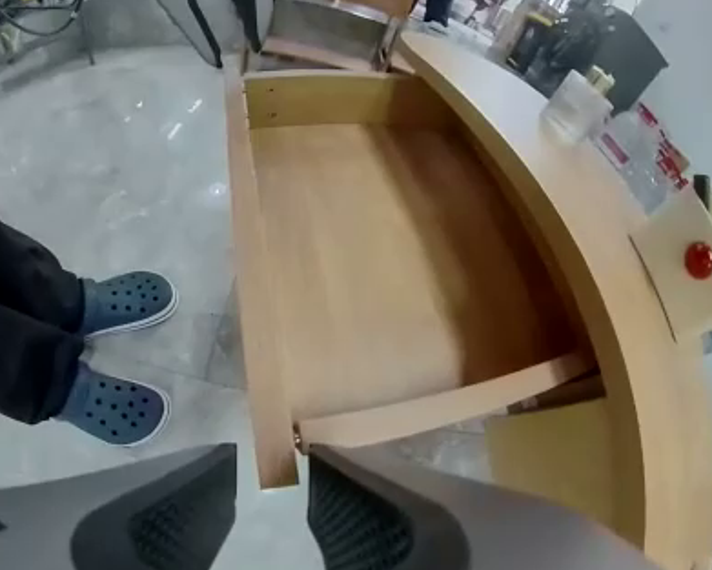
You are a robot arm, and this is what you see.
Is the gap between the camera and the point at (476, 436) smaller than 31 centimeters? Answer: No.
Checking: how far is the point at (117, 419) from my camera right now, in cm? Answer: Roughly 29.1 centimeters.
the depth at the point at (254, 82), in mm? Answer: Roughly 223 millimeters.
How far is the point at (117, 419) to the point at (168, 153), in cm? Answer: Roughly 73.6 centimeters.
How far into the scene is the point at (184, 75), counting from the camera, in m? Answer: Roughly 0.898 meters.
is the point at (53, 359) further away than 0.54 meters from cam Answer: No.
